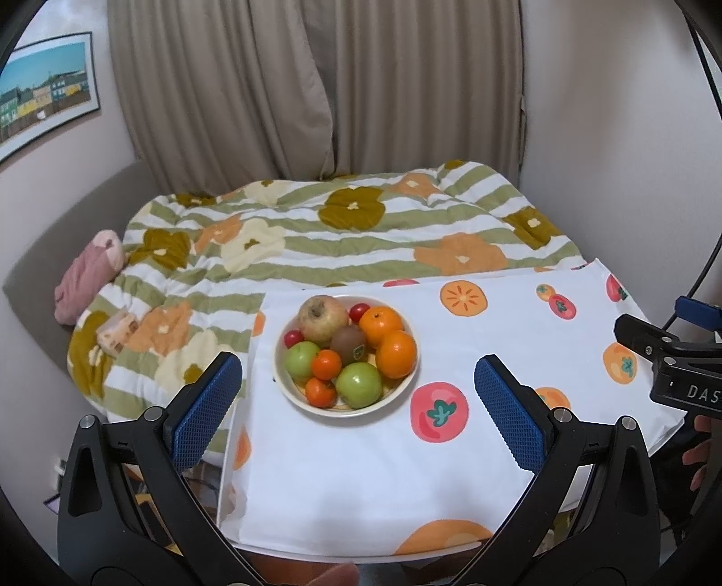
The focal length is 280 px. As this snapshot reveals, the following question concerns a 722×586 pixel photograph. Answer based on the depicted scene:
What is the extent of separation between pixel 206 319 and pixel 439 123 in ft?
4.343

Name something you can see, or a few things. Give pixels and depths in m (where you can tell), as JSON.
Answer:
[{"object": "cream bowl", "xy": [289, 388], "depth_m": 0.318}, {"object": "striped floral quilt", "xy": [342, 235], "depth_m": 0.943}, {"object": "reddish apple", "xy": [323, 316], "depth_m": 0.358}, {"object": "small box", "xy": [116, 332]}, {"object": "pink soft toy", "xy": [88, 280]}, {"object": "kiwi", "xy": [347, 342], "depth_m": 0.330}]

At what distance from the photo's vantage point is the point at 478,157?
1.336 metres

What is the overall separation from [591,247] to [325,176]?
49.17 inches

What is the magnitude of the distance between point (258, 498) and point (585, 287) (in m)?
0.648

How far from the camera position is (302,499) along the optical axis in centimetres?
23.1

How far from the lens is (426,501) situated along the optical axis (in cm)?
21.9

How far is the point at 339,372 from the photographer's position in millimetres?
306

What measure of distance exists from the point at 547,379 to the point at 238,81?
149.3 cm

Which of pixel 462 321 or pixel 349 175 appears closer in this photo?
pixel 462 321

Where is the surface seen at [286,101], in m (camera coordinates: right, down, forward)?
(-0.314, -0.756, 1.005)

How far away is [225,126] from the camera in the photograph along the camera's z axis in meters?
1.096

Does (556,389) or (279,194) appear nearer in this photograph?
(556,389)

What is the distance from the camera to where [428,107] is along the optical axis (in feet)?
3.813

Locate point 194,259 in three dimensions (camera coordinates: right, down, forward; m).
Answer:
(-0.609, -0.060, 0.903)

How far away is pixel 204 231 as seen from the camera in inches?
40.53

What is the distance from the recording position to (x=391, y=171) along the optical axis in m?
1.388

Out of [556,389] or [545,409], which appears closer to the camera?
[545,409]
